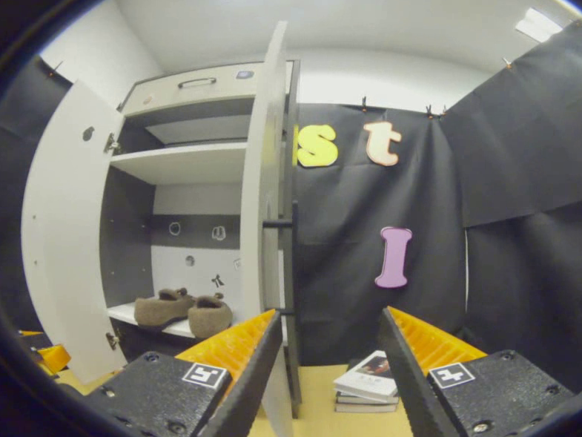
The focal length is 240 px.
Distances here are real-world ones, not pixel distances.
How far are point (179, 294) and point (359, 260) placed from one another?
0.713 metres

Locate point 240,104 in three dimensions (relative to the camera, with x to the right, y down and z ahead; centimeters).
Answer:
(-14.3, -33.2, 54.6)

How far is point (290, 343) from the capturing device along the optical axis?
16.50 inches

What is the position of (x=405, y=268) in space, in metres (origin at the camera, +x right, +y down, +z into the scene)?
(0.490, 0.252, 0.916)

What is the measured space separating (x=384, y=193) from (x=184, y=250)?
33.45 inches

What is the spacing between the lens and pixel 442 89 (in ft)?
3.842

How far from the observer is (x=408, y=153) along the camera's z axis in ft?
3.255

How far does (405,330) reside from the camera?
104mm

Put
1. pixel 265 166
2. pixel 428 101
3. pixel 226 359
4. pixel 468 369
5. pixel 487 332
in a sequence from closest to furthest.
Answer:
1. pixel 468 369
2. pixel 226 359
3. pixel 265 166
4. pixel 487 332
5. pixel 428 101

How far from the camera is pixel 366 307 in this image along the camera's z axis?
2.995 ft

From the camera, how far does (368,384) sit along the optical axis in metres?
0.488

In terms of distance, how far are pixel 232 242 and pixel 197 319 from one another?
376 millimetres

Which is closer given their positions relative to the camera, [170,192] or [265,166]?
[265,166]

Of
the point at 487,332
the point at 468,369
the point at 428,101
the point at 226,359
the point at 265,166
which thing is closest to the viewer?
the point at 468,369

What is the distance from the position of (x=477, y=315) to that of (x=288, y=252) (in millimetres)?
953

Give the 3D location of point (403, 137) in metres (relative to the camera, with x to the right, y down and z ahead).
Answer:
(0.542, -0.459, 1.010)

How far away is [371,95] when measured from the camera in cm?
111.8

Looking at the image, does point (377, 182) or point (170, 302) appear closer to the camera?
point (170, 302)

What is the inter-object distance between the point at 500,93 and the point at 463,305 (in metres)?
1.092

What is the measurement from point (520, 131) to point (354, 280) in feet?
3.164

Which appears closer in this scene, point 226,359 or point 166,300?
point 226,359

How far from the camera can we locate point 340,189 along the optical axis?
1.003m

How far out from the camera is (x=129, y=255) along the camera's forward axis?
61.7 centimetres
